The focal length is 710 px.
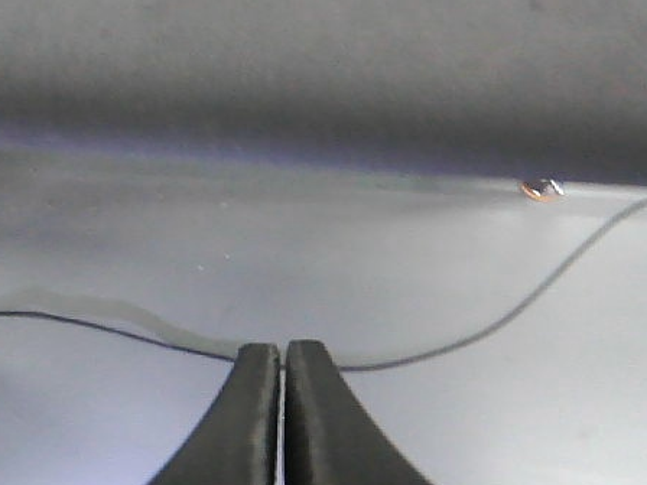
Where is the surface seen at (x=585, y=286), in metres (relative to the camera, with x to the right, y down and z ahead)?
(0.450, 0.075, 1.271)

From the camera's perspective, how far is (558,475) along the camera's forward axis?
109.1cm

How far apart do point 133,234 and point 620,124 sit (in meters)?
1.05

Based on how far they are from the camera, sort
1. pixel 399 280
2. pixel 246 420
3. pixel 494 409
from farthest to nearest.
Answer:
pixel 399 280 → pixel 494 409 → pixel 246 420

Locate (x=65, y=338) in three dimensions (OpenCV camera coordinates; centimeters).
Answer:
(-45.2, 16.9, 123.9)

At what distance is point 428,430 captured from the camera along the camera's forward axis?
1.14m

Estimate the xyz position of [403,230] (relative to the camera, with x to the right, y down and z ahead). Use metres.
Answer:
(0.149, -0.024, 1.345)

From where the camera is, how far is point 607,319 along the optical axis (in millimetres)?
1234

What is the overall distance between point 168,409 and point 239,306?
0.695 feet

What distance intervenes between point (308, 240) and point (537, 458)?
1.736 ft

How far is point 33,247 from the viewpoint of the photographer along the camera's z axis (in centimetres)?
133.9

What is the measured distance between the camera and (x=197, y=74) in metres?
0.48

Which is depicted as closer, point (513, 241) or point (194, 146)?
point (194, 146)

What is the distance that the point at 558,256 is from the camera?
1.31 metres

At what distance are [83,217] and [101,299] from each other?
197 mm

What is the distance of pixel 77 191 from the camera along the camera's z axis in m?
1.41

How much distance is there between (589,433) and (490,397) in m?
0.15

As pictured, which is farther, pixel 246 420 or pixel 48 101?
pixel 48 101

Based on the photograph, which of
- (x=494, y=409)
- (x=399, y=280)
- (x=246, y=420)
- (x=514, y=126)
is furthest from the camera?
(x=399, y=280)

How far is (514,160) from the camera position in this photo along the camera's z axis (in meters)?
0.46

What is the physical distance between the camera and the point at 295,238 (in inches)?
52.82

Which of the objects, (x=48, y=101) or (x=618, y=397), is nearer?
(x=48, y=101)

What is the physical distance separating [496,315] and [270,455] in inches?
47.05
